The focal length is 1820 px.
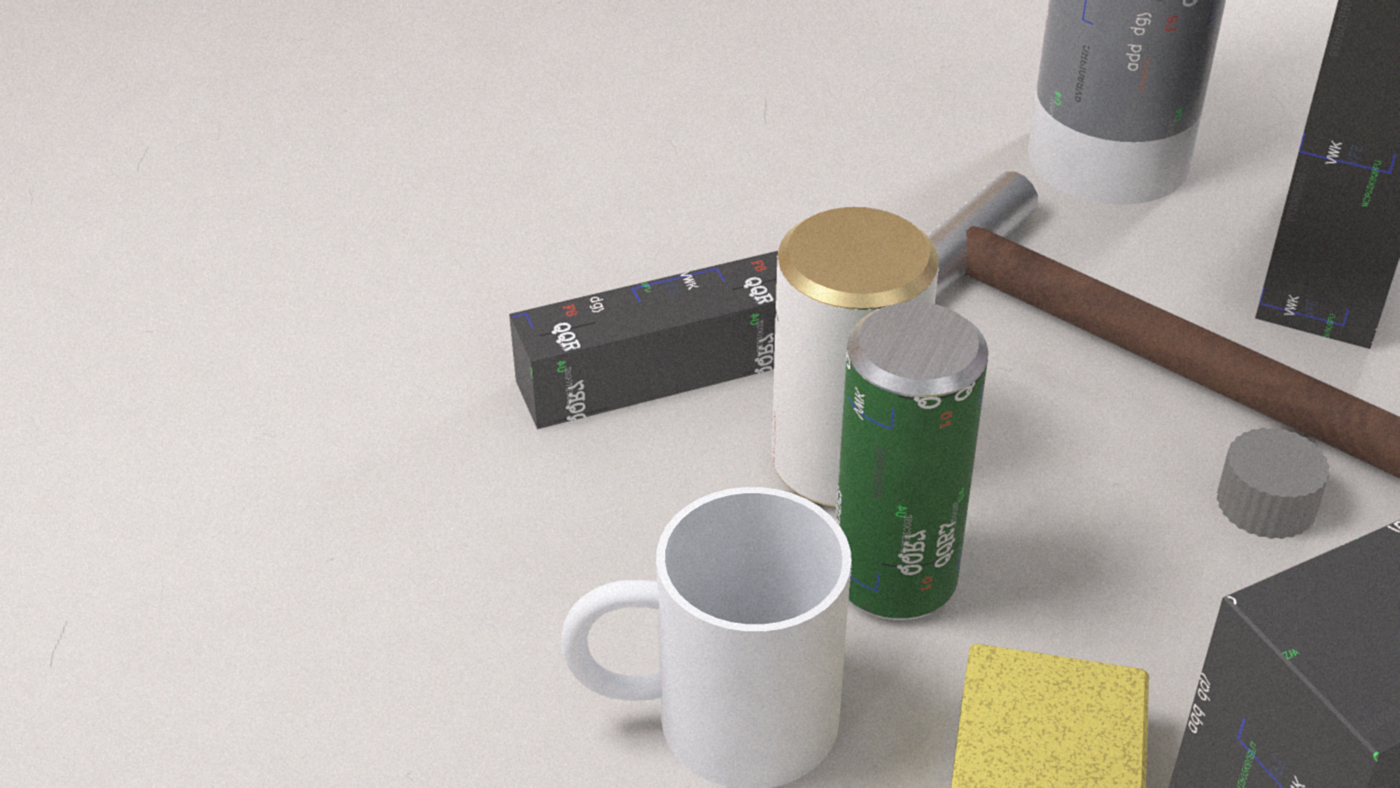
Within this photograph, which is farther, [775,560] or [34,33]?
[34,33]

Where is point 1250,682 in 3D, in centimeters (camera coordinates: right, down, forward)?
(14.9, 7.8, 49.1)

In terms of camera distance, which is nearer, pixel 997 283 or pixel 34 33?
pixel 997 283

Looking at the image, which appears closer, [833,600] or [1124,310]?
[833,600]

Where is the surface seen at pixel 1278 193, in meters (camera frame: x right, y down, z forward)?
(0.311, -0.108, 0.976)

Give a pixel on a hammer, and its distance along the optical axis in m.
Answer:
(1152, 327), 0.859 m

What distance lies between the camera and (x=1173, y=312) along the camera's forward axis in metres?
0.904

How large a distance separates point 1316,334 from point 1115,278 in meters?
0.101

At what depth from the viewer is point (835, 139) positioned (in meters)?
1.016

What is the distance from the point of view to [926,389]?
667mm

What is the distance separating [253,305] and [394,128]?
164mm

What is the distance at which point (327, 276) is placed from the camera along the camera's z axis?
928mm

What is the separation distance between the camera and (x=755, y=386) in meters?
0.865

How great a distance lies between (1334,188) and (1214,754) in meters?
0.400

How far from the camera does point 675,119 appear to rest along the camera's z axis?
1.032 meters

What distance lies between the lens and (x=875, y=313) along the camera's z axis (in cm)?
69.5

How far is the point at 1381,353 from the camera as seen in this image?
0.880 metres

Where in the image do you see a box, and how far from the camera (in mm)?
(646, 340), 831 mm

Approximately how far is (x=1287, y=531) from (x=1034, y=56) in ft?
1.292
